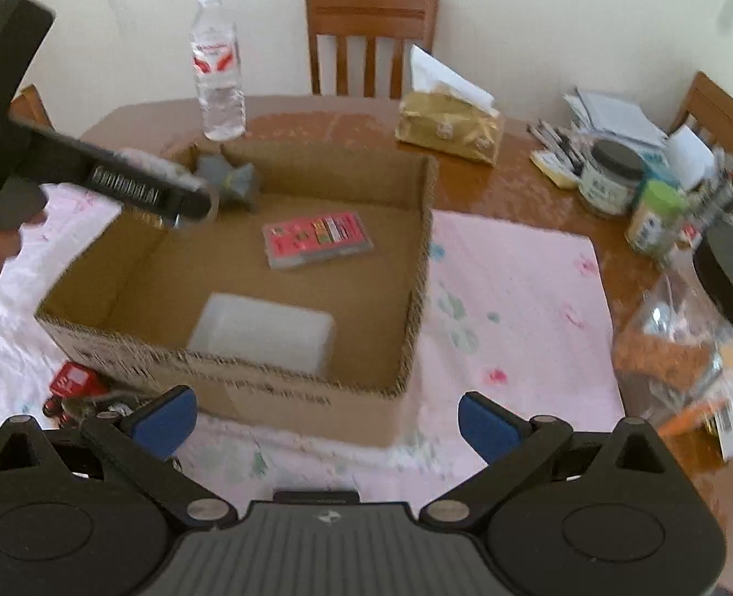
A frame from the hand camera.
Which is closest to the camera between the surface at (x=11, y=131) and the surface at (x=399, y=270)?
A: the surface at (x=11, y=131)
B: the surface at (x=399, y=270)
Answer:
A: the surface at (x=11, y=131)
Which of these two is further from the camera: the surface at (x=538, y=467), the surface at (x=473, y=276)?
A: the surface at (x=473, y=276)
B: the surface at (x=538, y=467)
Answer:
A: the surface at (x=473, y=276)
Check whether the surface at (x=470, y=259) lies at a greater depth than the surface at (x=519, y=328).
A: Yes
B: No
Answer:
A: Yes
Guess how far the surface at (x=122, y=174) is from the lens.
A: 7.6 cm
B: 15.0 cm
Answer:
B: 15.0 cm
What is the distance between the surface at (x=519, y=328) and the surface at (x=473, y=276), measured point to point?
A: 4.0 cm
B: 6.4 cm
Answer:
B: 6.4 cm
